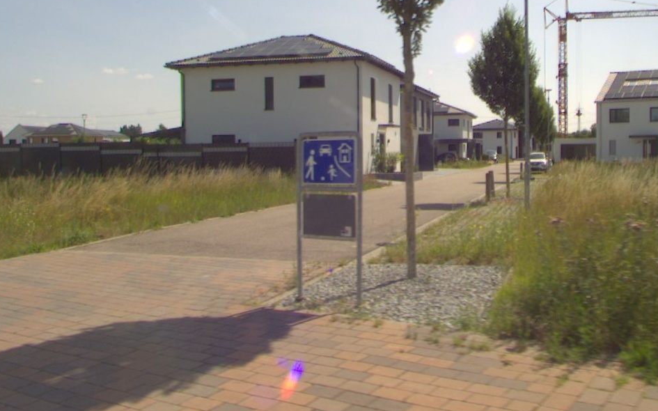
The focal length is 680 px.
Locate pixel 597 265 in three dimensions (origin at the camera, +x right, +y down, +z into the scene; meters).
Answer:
(2.22, 0.47, 5.53)

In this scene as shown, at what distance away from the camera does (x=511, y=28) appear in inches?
835

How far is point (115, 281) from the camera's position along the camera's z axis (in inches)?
325

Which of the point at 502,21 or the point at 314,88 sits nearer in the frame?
the point at 502,21

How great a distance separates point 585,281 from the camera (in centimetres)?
495

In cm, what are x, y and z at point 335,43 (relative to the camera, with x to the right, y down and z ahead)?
(39, -885, 3841)

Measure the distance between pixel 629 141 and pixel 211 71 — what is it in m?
41.6

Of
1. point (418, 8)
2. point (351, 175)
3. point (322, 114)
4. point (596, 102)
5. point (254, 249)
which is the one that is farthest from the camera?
point (596, 102)

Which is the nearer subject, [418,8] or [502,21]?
[418,8]

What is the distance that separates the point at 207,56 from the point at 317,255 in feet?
103

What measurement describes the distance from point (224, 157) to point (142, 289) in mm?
27273

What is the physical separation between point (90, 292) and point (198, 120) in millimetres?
32113

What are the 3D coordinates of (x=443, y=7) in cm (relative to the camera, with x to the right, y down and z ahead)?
(133, -220, 770)

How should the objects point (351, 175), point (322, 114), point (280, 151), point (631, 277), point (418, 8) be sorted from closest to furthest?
1. point (631, 277)
2. point (351, 175)
3. point (418, 8)
4. point (280, 151)
5. point (322, 114)

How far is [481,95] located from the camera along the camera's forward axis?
855 inches

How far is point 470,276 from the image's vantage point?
791 centimetres

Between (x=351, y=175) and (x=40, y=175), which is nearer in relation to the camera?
(x=351, y=175)

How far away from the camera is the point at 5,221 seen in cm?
1204

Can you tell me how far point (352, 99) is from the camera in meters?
35.9

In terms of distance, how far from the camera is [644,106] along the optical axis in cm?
6059

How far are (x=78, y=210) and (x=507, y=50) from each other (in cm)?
1383

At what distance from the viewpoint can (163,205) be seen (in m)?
13.7

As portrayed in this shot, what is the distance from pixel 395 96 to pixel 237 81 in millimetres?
10259
